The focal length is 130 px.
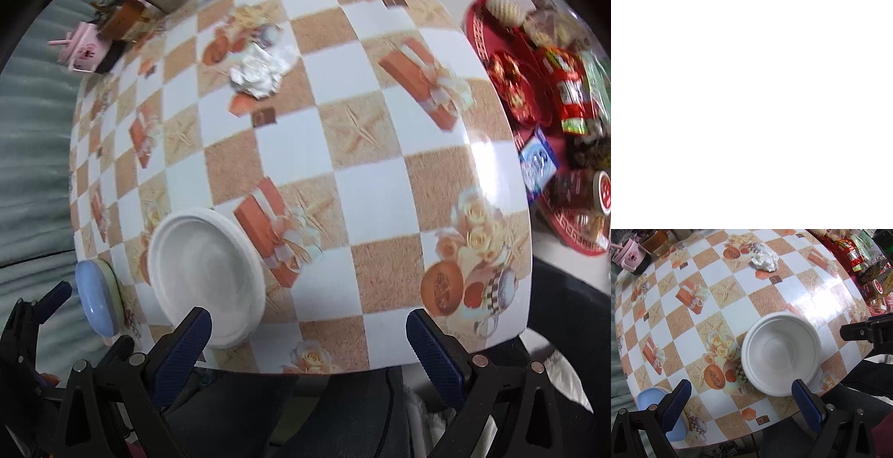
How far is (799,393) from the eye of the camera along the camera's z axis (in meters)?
0.096

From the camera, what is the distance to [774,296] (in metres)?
0.248

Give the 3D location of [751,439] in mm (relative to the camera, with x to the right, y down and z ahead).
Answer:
(12, 699, 723)

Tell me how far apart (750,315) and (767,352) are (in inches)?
3.10

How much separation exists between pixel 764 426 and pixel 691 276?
390 mm

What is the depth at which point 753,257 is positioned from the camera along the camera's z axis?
0.245 meters

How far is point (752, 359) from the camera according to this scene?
20.5 cm

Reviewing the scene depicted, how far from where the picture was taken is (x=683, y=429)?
0.198m

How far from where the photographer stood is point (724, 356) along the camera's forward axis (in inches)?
9.48

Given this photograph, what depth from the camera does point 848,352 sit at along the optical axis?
0.769 ft

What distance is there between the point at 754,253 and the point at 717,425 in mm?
416

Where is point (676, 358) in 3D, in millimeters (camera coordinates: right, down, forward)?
(-166, 33, 241)

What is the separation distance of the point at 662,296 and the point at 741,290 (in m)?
0.212

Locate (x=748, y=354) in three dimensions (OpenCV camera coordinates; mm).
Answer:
(-6, 17, 196)

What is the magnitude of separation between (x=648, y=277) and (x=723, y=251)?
26.1 cm

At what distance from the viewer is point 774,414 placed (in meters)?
0.228

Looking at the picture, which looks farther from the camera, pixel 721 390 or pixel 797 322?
pixel 721 390

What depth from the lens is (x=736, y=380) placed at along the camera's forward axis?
237mm

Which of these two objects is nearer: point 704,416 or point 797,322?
point 797,322

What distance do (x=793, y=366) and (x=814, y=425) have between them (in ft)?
0.560
